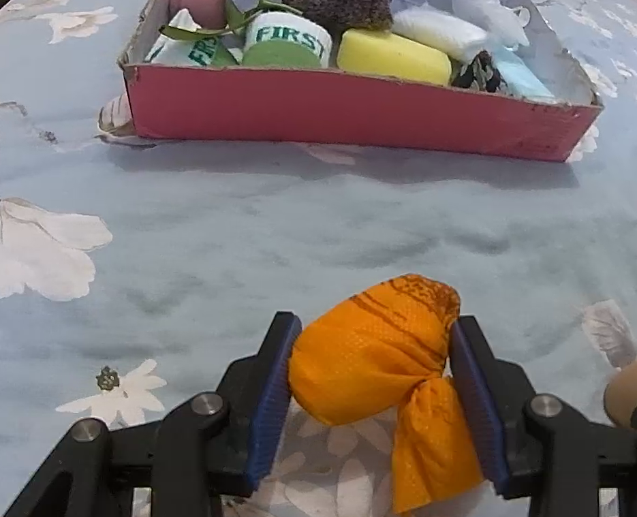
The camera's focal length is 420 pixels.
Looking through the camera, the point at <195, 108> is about 185 mm away.
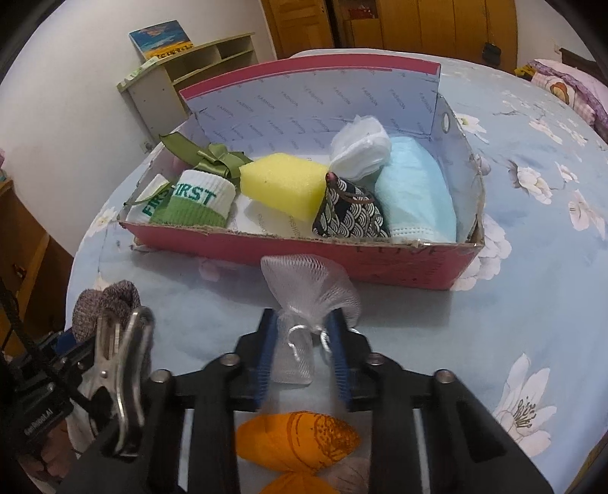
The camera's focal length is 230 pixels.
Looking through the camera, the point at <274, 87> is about 189 mm away.
